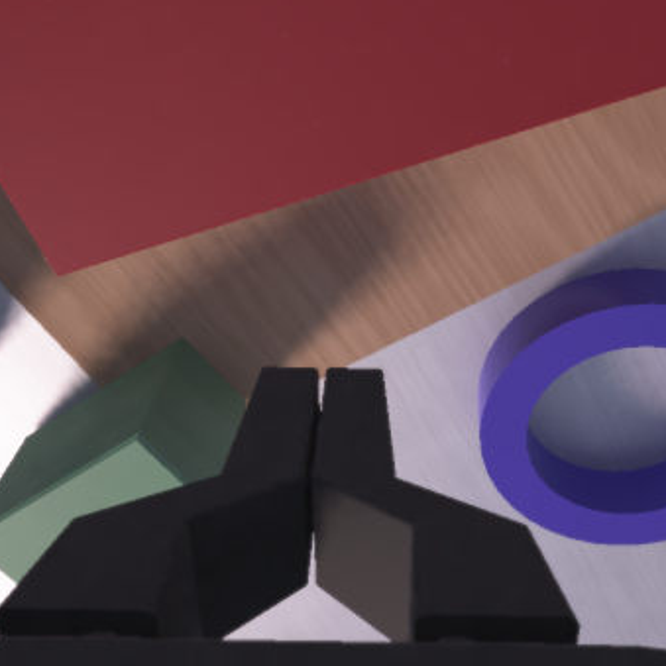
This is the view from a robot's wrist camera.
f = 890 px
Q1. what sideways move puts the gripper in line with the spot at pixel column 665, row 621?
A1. 5.3 inches right.

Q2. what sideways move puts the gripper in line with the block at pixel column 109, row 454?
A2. 3.2 inches left.

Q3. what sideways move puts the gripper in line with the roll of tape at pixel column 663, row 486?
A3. 4.5 inches right.

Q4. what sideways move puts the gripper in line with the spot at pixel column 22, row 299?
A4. 5.0 inches left.

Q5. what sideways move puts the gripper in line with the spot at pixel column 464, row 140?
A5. 1.2 inches right.

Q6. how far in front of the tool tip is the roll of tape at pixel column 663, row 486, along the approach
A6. 6.1 inches.

